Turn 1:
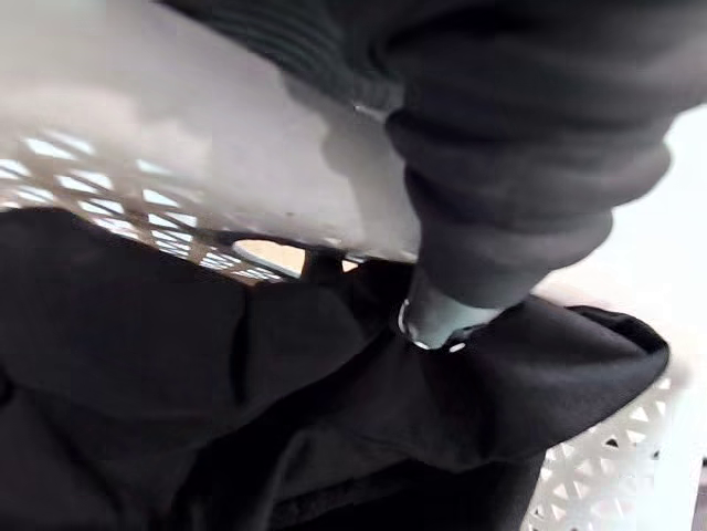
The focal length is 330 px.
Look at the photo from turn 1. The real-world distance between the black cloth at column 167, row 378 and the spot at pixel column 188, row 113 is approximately 7 cm.
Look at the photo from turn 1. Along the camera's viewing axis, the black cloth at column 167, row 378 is 9 cm out.
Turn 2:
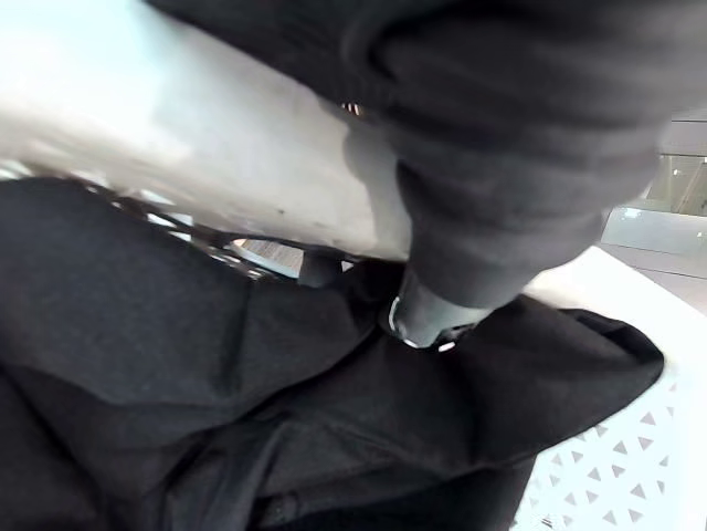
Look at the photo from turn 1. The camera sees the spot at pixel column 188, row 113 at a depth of 7 cm.
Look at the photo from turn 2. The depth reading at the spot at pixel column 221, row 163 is 7 cm.
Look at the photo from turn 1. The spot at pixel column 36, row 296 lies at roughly 8 cm from the camera.
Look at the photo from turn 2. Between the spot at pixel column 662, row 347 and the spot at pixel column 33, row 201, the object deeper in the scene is the spot at pixel column 662, row 347.
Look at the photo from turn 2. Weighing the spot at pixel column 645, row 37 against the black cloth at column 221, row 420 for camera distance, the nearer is the spot at pixel column 645, row 37.
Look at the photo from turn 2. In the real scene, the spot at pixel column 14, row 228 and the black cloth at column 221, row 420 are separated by 6 cm, point to point.
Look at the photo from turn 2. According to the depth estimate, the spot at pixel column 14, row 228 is 7 cm from the camera.
